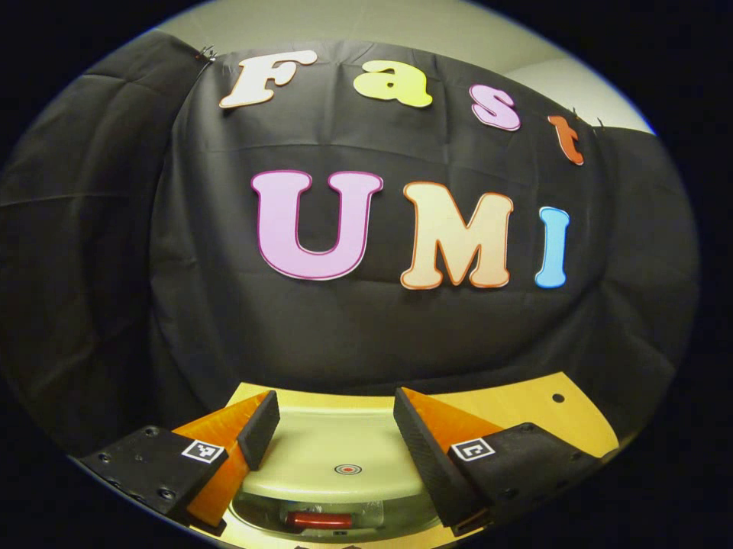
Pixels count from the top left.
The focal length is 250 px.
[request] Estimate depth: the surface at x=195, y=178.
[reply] The camera sees the surface at x=195, y=178 at a depth of 0.468 m.
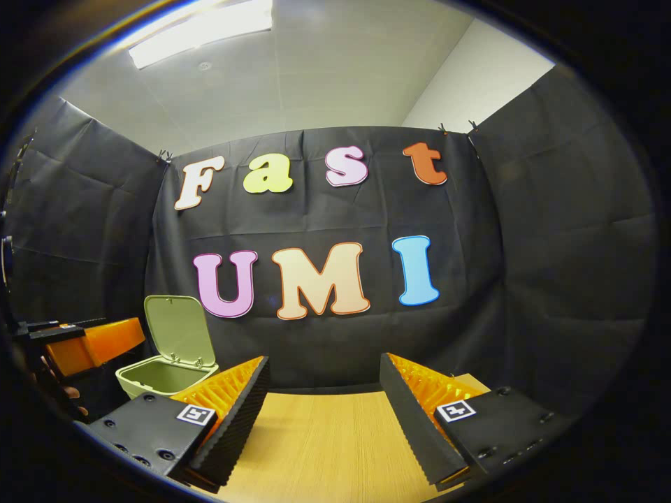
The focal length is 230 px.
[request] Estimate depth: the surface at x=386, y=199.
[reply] The camera sees the surface at x=386, y=199 at a depth of 0.928 m.
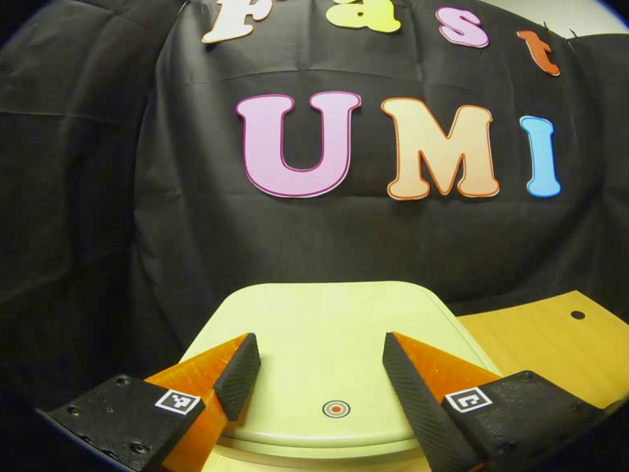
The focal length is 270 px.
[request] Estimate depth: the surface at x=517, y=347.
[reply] The camera sees the surface at x=517, y=347 at a depth of 0.378 m.
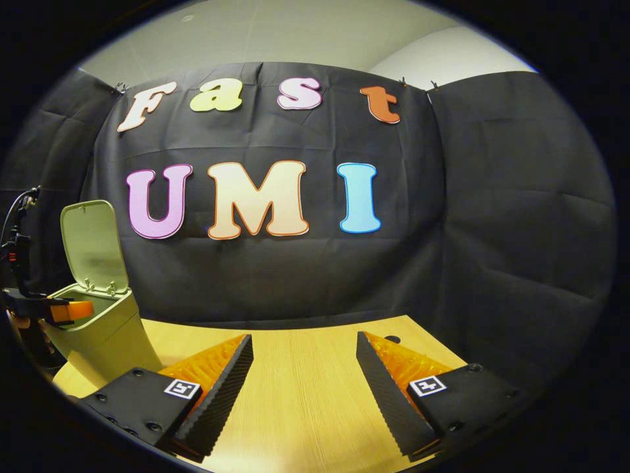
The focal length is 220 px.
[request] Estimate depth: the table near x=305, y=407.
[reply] The camera sees the table near x=305, y=407 at a depth of 0.309 m.
